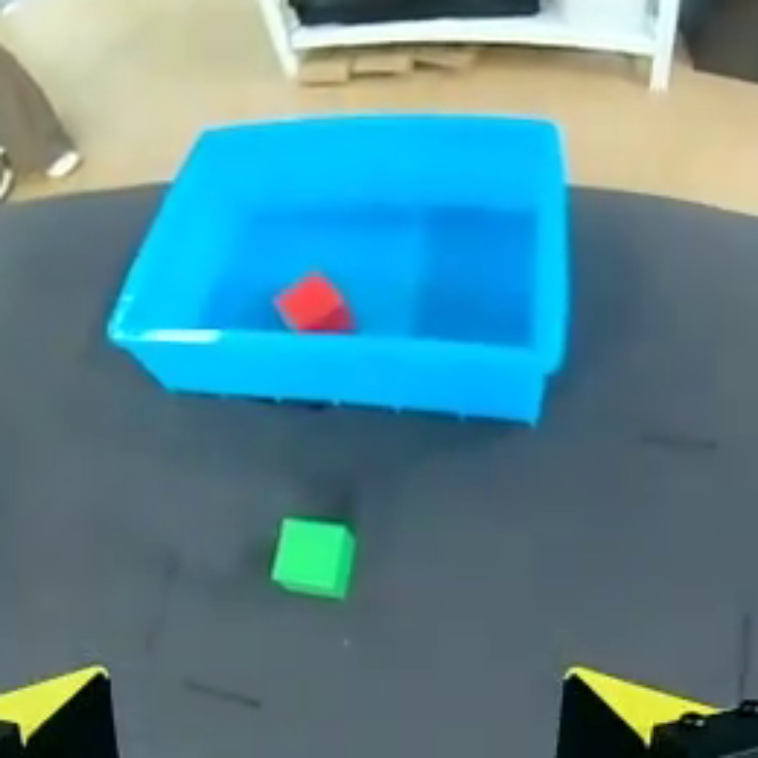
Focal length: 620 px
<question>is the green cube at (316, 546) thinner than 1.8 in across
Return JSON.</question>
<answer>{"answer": true}</answer>
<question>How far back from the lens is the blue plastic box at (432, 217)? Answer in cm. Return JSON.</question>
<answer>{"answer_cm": 37.5}</answer>
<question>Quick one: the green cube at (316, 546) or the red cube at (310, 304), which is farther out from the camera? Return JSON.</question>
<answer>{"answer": "red cube"}</answer>
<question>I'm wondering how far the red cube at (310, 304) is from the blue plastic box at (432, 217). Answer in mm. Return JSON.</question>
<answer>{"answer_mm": 113}</answer>
